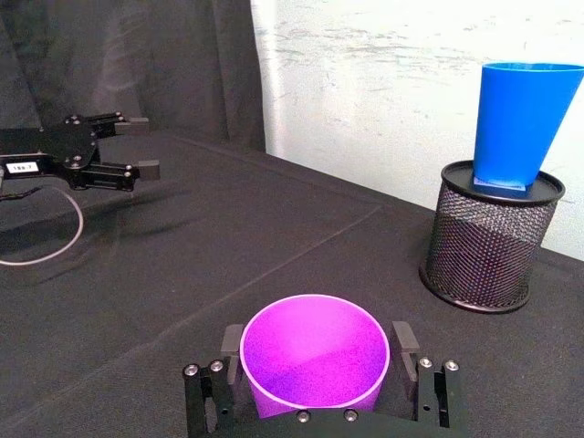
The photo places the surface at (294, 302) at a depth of 16.4 centimeters.
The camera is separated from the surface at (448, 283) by 29.2 centimeters.
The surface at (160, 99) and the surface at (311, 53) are 36.7 centimeters apart.
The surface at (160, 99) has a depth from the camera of 79.7 centimeters.
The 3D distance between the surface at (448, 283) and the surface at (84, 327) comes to 29.1 centimeters.
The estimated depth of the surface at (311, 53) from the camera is 85.1 centimeters.
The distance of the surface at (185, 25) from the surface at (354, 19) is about 35.6 centimeters.
